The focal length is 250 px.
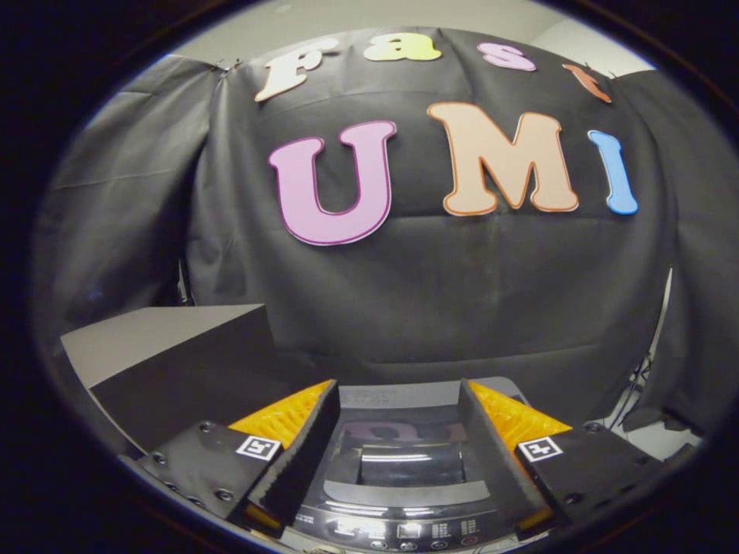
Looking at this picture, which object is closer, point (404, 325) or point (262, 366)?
point (262, 366)

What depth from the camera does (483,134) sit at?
0.409 metres

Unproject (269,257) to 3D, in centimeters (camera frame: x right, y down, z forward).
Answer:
(-23.1, -5.2, 54.5)

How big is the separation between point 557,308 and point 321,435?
0.557 metres

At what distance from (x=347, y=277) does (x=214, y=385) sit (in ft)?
1.165

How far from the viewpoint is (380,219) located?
47.7 cm

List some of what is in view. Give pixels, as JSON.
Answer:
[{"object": "control panel", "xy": [402, 532]}, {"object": "washing machine", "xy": [402, 468]}]

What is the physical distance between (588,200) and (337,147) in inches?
22.97

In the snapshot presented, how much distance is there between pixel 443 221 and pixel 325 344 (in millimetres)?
396

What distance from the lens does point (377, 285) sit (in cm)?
50.4

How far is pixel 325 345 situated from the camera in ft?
1.816

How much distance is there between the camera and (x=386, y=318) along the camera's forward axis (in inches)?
20.17

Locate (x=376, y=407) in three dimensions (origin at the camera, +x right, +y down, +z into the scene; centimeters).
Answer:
(0.4, 23.5, 34.9)

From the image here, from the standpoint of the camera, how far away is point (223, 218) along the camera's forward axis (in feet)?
1.790

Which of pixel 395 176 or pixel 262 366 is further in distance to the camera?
pixel 395 176

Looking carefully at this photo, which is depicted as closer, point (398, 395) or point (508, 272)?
point (398, 395)

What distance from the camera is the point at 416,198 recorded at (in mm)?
462

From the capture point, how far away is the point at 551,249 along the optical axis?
1.395ft
